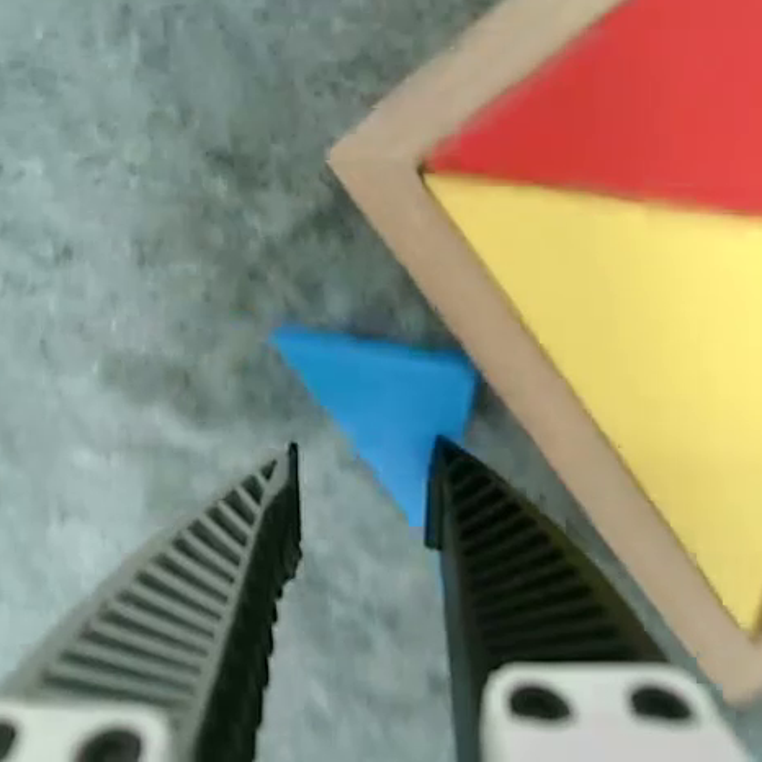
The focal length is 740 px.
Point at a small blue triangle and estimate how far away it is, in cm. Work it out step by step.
Position in the image: (394, 398)
Opposite edges: (344, 431), (448, 352)
Size in pixels = √((448 - 344)² + (431 - 352)²) = 131 px
True size ≈ 2.1 cm
Distance from the camera = focal length × true size / size in pixels = 740 × 2.1 / 131 = 11.9 cm
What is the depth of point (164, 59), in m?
0.11
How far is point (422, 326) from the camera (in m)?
0.12
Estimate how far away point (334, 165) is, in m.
0.10
